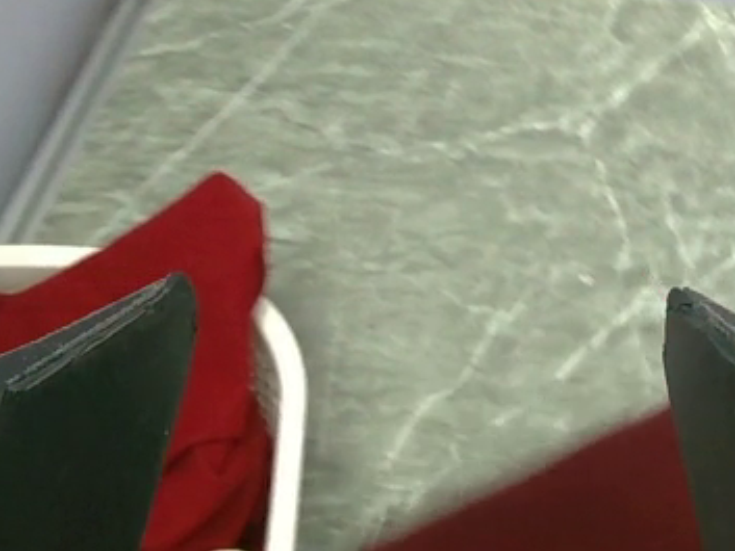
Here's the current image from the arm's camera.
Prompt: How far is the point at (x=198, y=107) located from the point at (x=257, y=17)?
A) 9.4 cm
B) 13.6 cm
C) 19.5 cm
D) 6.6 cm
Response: A

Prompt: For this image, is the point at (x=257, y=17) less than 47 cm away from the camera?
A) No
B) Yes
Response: A

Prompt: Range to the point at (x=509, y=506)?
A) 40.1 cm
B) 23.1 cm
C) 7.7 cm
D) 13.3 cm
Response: A

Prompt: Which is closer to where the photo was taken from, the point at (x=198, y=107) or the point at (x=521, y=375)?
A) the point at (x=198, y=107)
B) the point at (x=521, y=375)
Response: B

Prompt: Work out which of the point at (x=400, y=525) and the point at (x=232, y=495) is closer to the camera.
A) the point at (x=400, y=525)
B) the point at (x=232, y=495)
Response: B

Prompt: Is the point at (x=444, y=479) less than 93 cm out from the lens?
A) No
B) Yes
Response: B

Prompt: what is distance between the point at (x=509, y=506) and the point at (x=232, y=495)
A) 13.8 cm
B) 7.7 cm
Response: A

